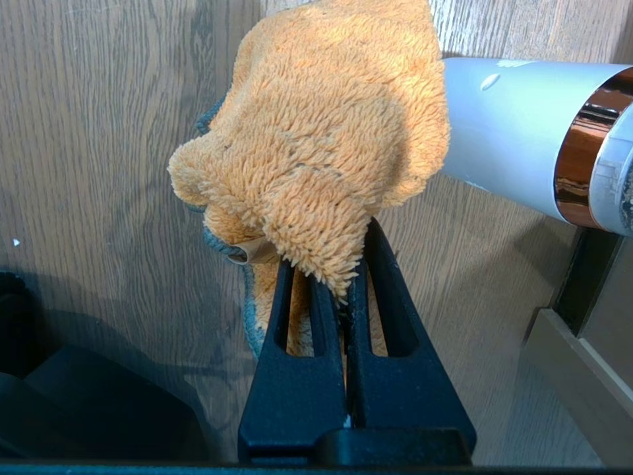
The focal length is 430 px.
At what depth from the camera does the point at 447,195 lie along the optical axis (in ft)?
1.385

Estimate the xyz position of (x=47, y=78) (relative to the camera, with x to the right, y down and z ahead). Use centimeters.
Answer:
(-24.1, -14.2, 36.6)

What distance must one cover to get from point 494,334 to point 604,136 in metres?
0.360

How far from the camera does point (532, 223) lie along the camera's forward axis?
43.1 centimetres

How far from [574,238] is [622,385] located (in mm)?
142

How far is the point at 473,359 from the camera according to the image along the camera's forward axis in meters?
0.499

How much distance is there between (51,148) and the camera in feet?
1.282

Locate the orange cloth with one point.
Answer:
(317, 145)

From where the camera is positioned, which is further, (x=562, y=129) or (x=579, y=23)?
(x=579, y=23)

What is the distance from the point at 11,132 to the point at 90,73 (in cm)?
10.1

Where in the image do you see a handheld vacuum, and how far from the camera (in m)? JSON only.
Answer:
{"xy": [566, 145], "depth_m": 0.180}

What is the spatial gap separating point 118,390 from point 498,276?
0.419 m

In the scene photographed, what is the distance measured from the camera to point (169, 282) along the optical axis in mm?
445

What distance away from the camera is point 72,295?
1.487 ft

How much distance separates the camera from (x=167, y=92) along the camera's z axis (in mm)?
369

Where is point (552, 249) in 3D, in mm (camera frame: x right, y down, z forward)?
(240, 12, 441)

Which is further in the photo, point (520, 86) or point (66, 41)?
point (66, 41)

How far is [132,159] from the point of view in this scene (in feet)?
1.294

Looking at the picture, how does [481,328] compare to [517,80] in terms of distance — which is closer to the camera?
[517,80]
